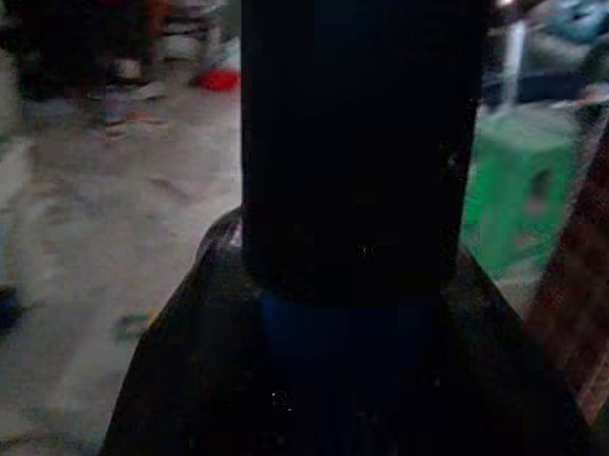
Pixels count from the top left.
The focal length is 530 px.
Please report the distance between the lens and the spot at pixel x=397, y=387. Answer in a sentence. The spot at pixel x=397, y=387 is at a depth of 6.8 centimetres.
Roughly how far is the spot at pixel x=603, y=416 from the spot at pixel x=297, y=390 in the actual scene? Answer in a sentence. The estimated distance from the spot at pixel x=297, y=390 to the spot at pixel x=603, y=416 is 72.4 centimetres.
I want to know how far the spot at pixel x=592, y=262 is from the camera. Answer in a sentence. The z-distance from the camera to the spot at pixel x=592, y=262 is 66.0 centimetres.
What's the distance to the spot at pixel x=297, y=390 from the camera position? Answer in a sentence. Seen from the camera, the spot at pixel x=297, y=390 lies at a depth of 6.7 centimetres.
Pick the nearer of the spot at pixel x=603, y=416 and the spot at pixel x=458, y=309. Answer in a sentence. The spot at pixel x=603, y=416 and the spot at pixel x=458, y=309 differ in depth, and the closer of them is the spot at pixel x=458, y=309.
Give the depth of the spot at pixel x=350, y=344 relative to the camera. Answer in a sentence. The depth at the spot at pixel x=350, y=344 is 6.4 centimetres.
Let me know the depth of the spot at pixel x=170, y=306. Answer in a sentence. The spot at pixel x=170, y=306 sits 6.8 centimetres from the camera.
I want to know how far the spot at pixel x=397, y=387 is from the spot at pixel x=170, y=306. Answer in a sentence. Measured in 3D, the distance from the spot at pixel x=397, y=387 to the spot at pixel x=170, y=306 is 3.0 centimetres.
